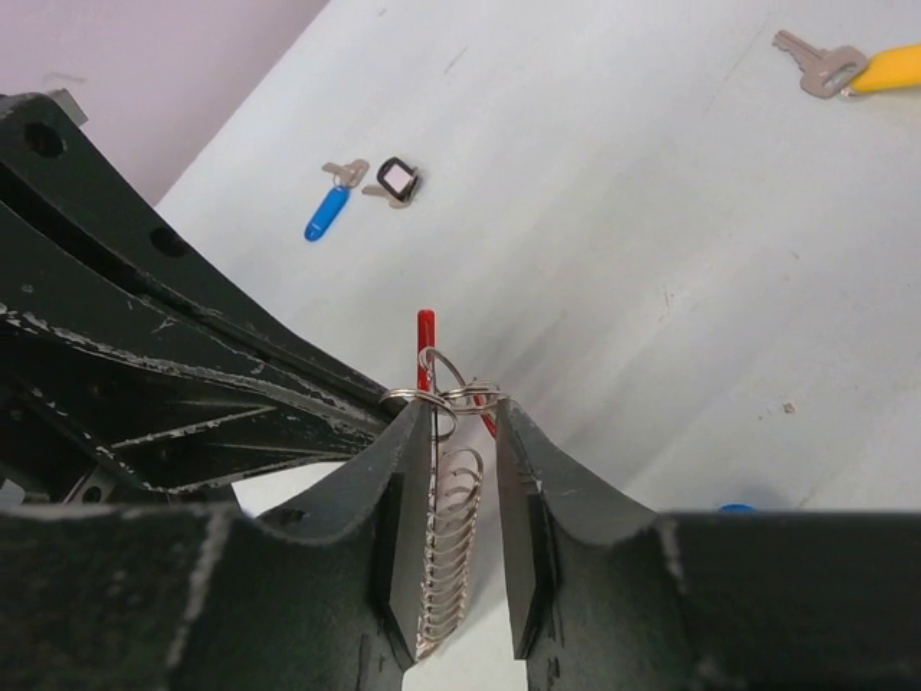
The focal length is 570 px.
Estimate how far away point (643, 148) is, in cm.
29.6
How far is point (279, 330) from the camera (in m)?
0.147
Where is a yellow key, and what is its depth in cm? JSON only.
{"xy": [894, 68], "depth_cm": 23.4}
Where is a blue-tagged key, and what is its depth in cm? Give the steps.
Pixel: (347, 176)
Opposite edges: (303, 232), (347, 164)
Apparent size = √((347 − 303)² + (232 − 164)²) = 81 px
Actual size ≈ 6.3 cm
Distance from the camera = focal length × actual size / apparent size = 570 × 6.3 / 81 = 44.3 cm
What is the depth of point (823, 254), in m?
0.229
